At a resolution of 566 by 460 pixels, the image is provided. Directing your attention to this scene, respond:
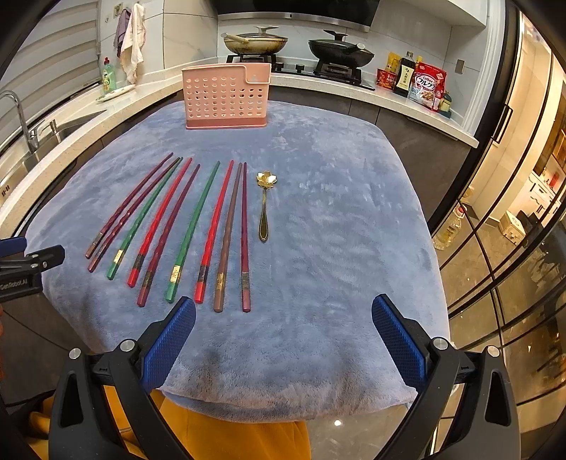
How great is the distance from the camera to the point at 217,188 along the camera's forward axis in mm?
297

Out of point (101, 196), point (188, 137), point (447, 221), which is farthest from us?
point (447, 221)

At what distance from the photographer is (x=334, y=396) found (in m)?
0.152

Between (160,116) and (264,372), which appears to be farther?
(160,116)

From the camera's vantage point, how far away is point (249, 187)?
303 mm

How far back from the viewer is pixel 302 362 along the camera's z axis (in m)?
0.168

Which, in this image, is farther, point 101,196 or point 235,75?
point 235,75

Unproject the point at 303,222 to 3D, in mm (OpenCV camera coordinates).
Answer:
(24, -19, 272)

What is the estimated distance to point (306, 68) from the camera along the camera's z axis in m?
0.903

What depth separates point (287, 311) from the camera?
0.652 feet

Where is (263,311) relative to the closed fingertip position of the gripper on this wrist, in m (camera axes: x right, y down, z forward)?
(-0.021, 0.032, 0.066)

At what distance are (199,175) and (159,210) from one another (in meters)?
0.089

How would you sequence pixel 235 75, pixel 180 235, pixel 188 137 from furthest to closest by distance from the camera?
pixel 188 137 → pixel 235 75 → pixel 180 235

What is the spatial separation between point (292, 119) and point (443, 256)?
1.389 m

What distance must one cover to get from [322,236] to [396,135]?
0.802 metres

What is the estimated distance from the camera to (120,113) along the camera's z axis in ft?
1.376

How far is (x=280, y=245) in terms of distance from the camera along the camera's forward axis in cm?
24.6

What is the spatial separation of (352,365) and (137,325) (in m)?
0.207

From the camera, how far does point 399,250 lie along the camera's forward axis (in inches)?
10.22

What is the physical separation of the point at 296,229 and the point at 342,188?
4.70 inches

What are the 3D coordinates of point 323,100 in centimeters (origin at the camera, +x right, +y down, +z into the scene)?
(15.2, -54.1, 73.3)

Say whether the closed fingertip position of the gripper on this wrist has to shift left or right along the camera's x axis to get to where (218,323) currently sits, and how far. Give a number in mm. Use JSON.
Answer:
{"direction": "left", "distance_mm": 61}

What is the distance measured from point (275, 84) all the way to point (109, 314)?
87.0 centimetres

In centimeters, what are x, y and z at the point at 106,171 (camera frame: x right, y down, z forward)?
(-34.9, -13.1, 31.0)

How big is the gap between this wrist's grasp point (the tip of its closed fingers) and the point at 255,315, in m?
0.078

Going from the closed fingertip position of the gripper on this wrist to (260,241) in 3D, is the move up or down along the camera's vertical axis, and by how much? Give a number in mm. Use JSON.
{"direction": "up", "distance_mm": 32}

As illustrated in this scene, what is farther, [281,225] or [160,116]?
[160,116]
